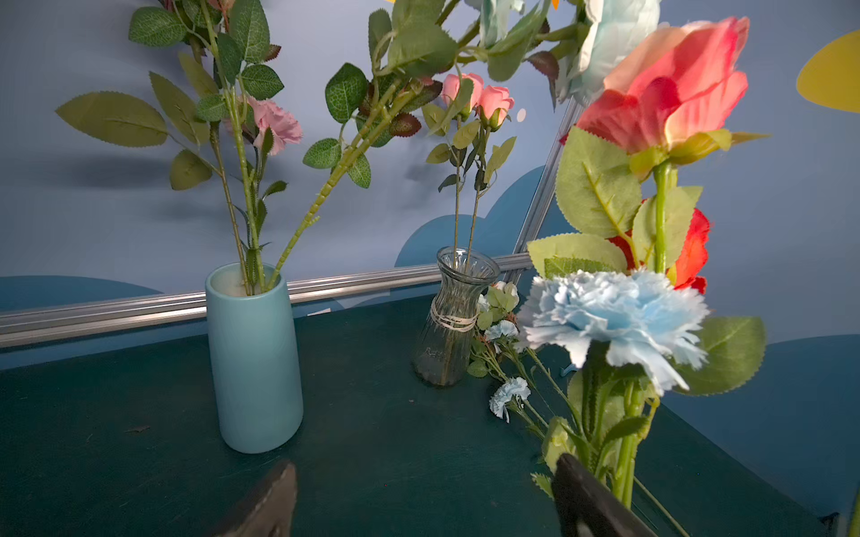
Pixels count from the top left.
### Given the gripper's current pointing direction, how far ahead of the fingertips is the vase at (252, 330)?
Around 7.0 inches forward.

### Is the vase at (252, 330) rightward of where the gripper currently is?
no

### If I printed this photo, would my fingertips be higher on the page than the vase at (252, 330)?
No.

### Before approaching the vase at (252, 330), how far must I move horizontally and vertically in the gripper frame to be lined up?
Go 6.5 inches left and 3.0 inches down.

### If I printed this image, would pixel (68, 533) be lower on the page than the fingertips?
Yes.

